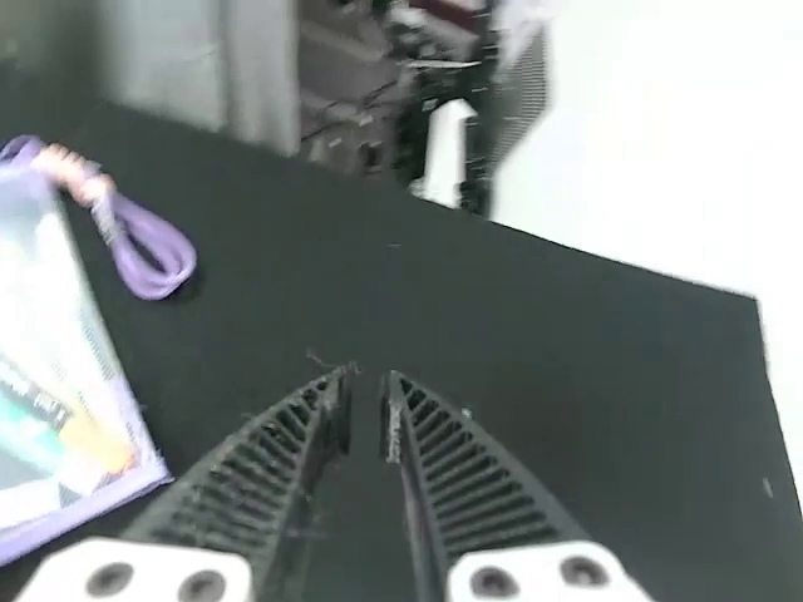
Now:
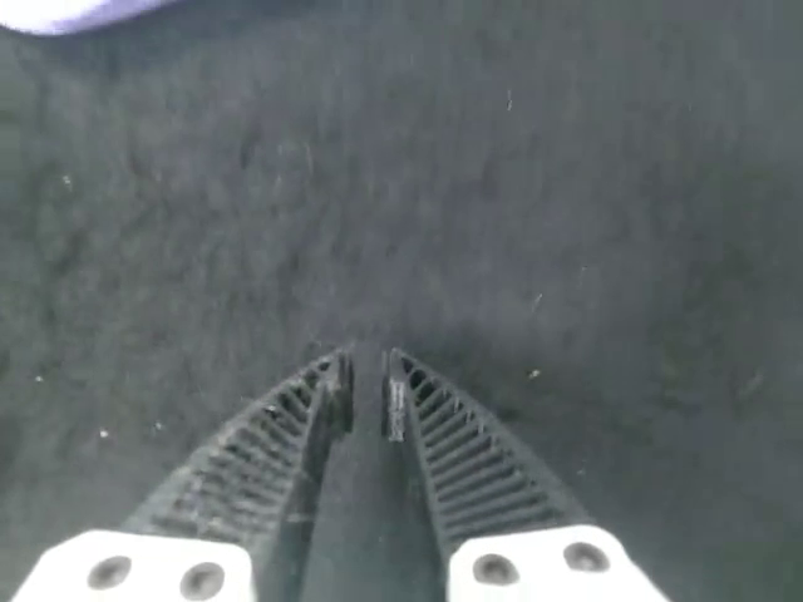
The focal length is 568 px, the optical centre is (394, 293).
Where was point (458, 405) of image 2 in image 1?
on the gripper
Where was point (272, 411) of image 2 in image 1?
on the gripper
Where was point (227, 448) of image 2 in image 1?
on the gripper
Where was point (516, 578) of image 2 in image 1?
on the gripper
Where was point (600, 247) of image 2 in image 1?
out of view
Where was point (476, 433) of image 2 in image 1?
on the gripper
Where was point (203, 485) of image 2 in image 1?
on the gripper
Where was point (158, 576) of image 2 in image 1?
on the gripper
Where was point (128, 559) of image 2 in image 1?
on the gripper
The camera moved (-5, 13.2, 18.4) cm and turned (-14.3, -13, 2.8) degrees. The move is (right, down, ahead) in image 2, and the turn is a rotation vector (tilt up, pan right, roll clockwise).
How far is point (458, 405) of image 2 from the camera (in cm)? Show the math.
Same point in image 1: it moves with the camera, so can't triangulate
Estimated depth ≈ 11.3 cm
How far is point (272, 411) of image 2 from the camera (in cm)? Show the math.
Same point in image 1: it moves with the camera, so can't triangulate
Estimated depth ≈ 11.0 cm
